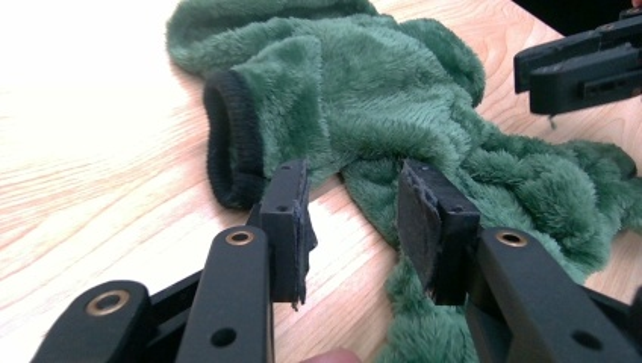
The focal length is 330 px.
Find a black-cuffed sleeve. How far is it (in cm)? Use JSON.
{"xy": [227, 142], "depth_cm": 12.8}
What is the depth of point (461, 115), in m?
0.16
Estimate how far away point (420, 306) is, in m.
0.12
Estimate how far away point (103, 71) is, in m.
0.15
